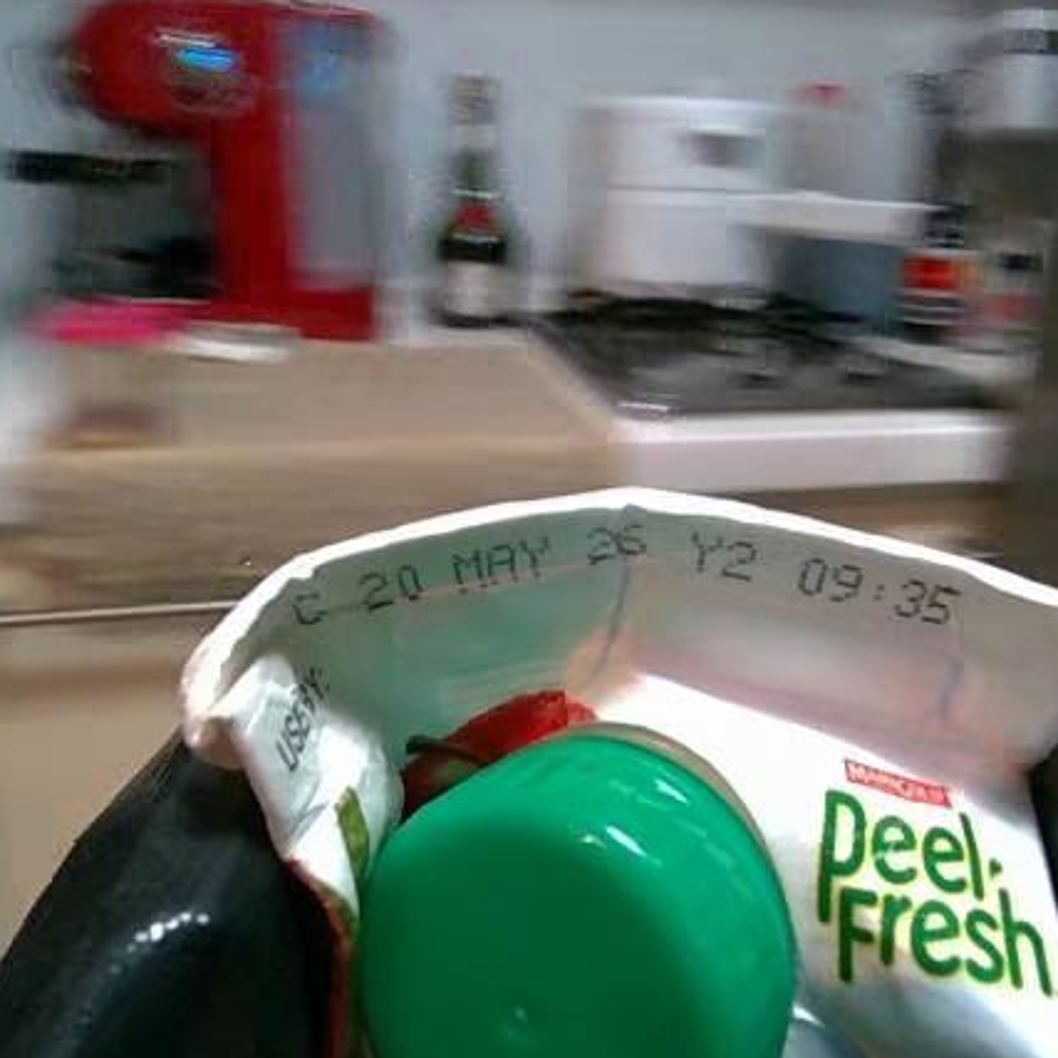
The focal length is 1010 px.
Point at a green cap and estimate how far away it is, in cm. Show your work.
Location: (576, 952)
Opposite edges: (362, 926), (791, 926)
Size in the image = 791 − 362 = 429 px
Actual size ≈ 2.8 cm
Distance = focal length × actual size / size in the image = 1010 × 2.8 / 429 = 6.6 cm
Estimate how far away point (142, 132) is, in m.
0.843
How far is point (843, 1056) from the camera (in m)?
0.067
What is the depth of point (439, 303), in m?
1.027
